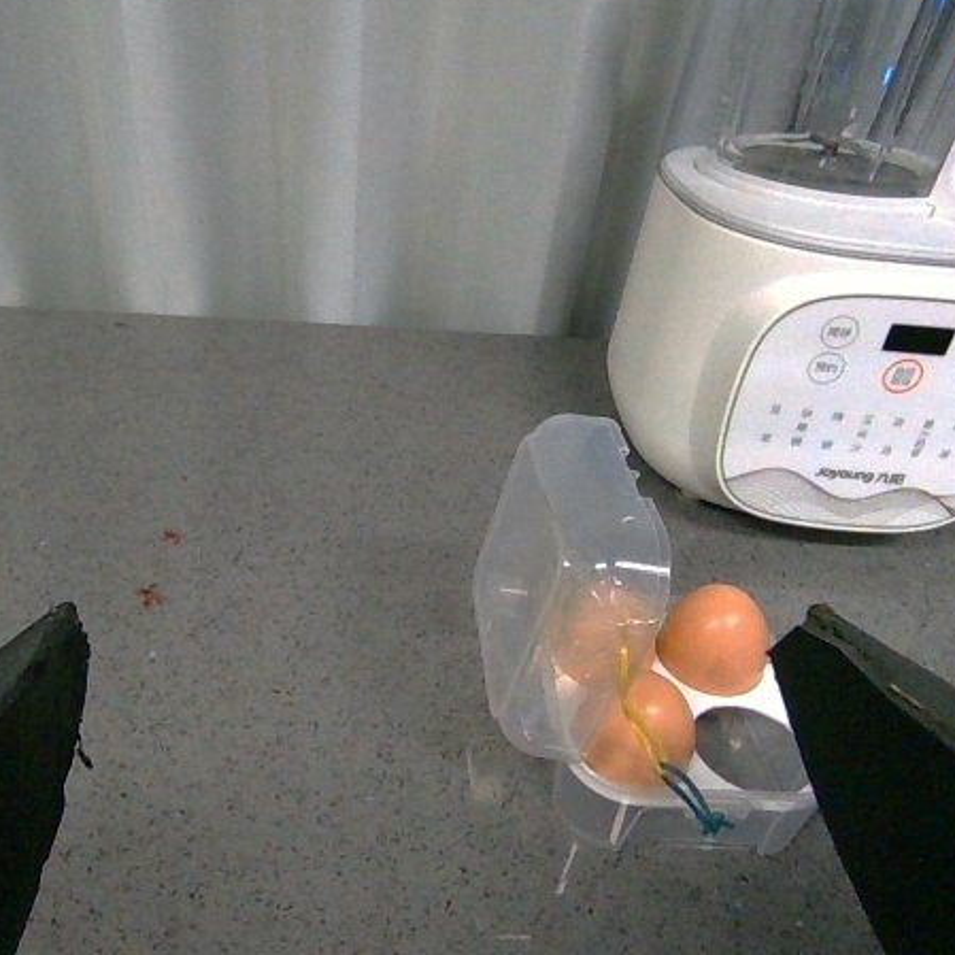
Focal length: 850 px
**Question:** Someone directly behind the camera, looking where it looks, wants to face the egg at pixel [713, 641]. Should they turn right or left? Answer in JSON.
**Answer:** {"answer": "right"}

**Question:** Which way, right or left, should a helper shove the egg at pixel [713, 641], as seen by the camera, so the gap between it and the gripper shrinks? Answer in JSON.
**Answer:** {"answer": "left"}

